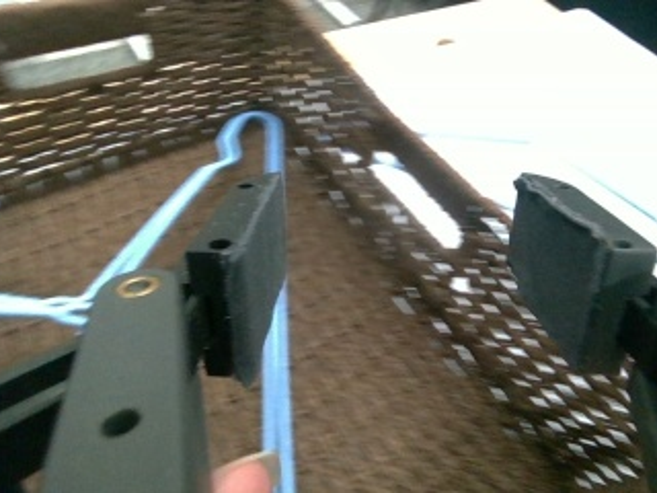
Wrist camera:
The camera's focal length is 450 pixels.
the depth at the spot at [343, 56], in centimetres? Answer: Roughly 27.7 cm
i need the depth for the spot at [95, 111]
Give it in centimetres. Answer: Roughly 32.0 cm
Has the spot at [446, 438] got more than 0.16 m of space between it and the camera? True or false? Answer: True
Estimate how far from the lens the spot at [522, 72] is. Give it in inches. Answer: Roughly 19.7 in
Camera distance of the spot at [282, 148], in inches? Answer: Roughly 14.7 in
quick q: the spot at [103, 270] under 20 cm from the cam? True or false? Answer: False
